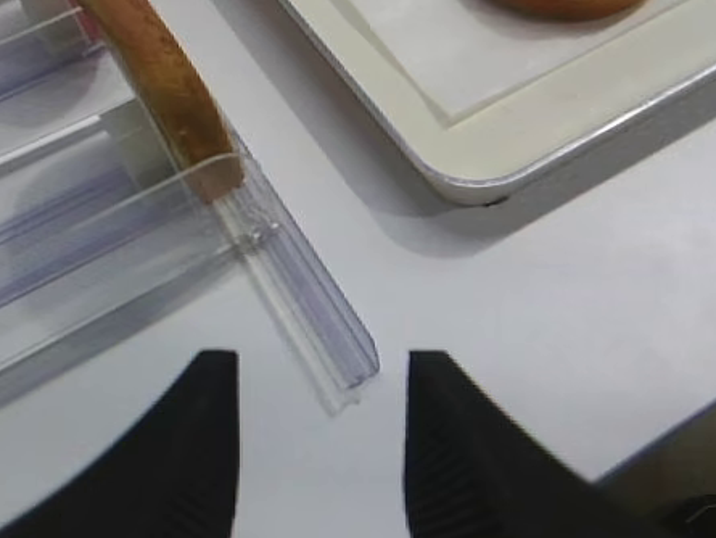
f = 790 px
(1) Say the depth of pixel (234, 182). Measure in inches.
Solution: I'd estimate 11.9 inches.
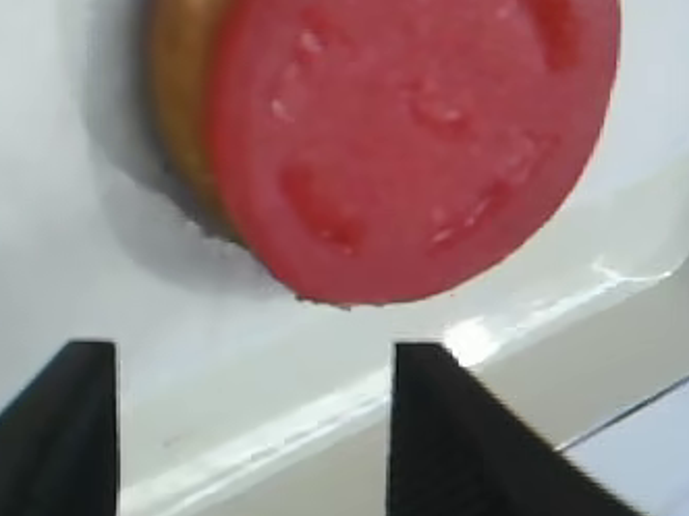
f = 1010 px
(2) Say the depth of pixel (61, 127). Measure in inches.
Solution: I'd estimate 6.6 inches.
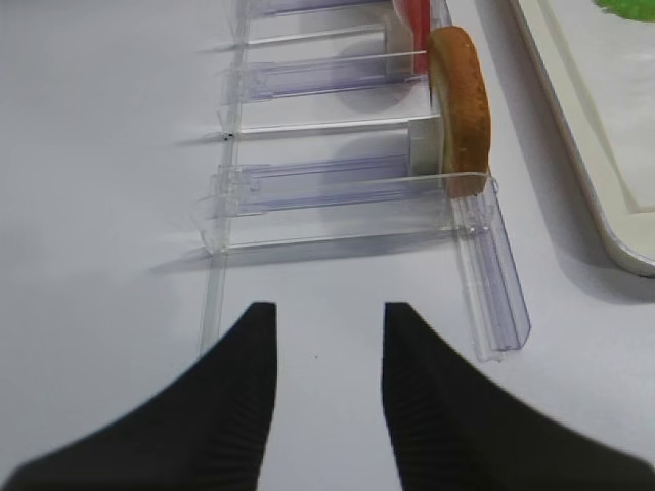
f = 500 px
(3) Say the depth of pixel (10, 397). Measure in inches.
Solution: I'd estimate 11.4 inches.
